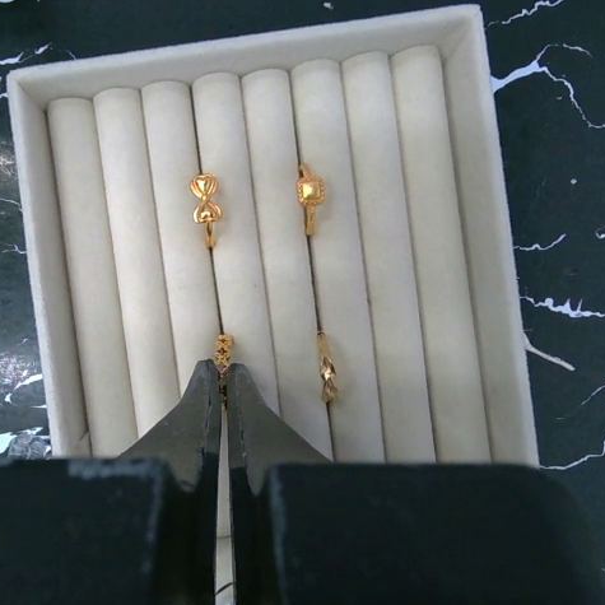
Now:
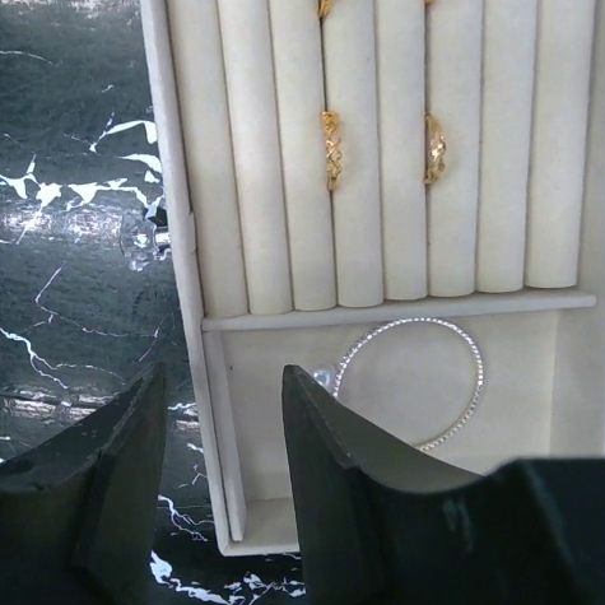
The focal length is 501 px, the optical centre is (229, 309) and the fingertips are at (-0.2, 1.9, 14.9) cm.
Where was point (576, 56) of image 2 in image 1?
[454, 282]
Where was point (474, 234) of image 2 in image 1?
[382, 451]
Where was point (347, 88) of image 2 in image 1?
[238, 311]
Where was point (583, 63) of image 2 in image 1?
[461, 287]
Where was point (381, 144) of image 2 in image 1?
[276, 363]
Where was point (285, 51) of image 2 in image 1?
[176, 279]
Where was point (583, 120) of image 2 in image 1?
[472, 337]
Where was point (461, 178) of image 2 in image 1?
[360, 397]
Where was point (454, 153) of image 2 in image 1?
[349, 373]
